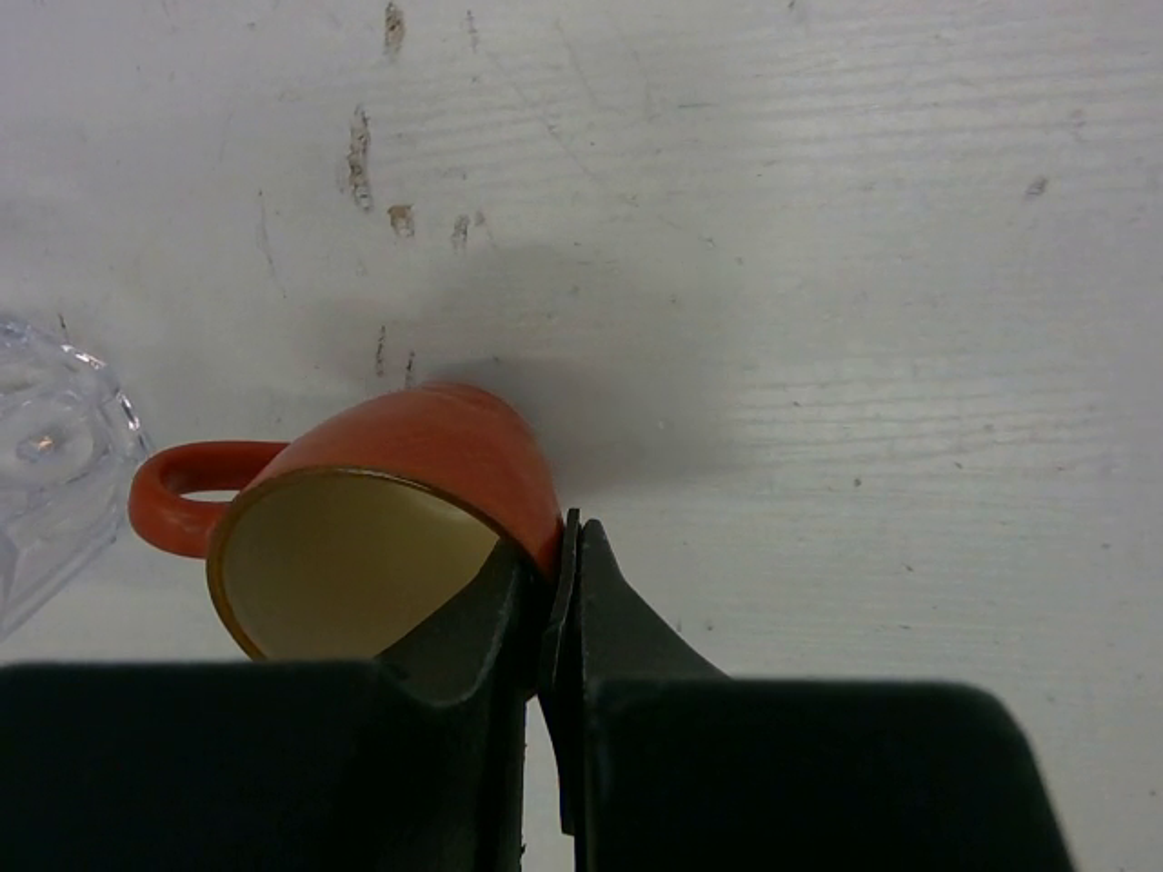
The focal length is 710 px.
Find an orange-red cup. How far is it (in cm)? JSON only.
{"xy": [426, 476], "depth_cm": 10.9}
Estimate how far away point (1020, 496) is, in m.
0.167
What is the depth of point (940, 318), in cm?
15.3
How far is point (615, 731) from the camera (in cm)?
3.5
